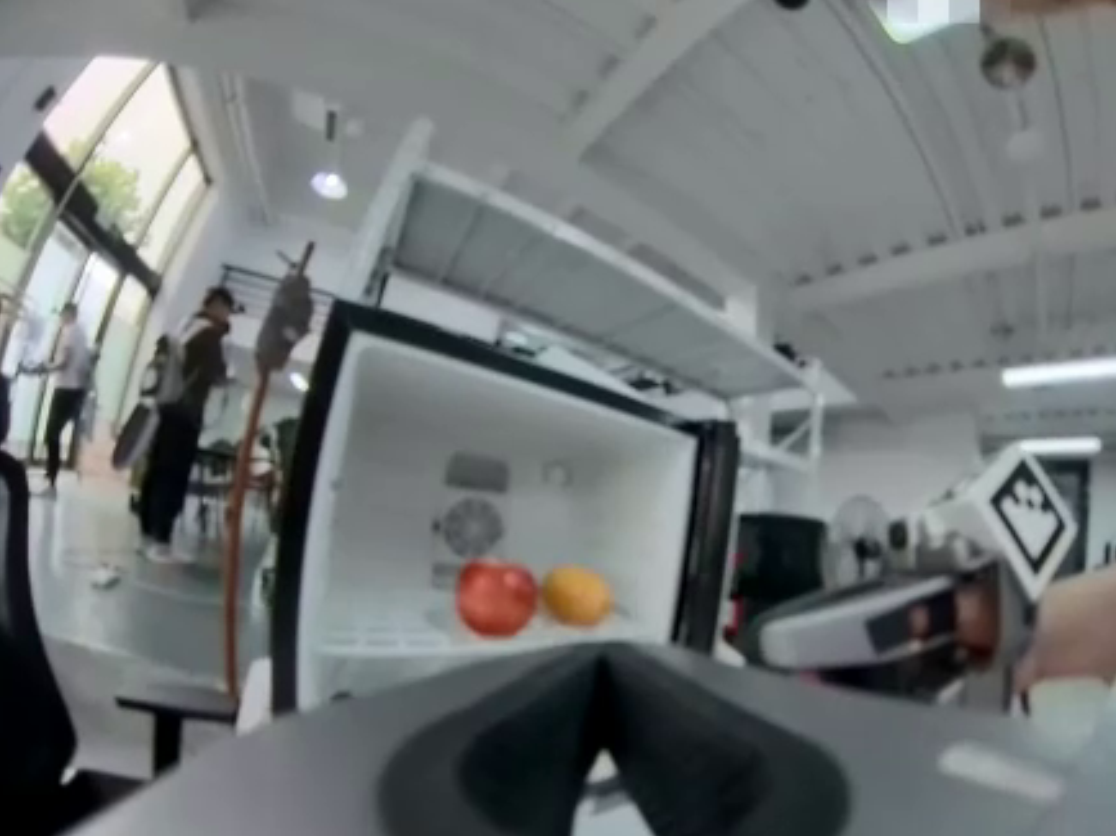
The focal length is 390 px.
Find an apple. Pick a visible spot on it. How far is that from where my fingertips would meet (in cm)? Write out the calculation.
Where the fingertips would meet: pixel (623, 628), depth ≈ 11.0 cm
Apple: pixel (495, 595), depth ≈ 32.4 cm
Forward = object depth − fingertip depth = 32.4 − 11.0 = 21.4 cm
Right of the fingertips ≈ -9.8 cm
Down from the fingertips ≈ 7.5 cm
Total distance = √(forward² + right² + down²) = √(21.4² + (-9.8)² + 7.5²) = 24.7 cm
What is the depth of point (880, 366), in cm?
337.5
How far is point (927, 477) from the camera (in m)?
3.736
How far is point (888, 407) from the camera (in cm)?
377.7
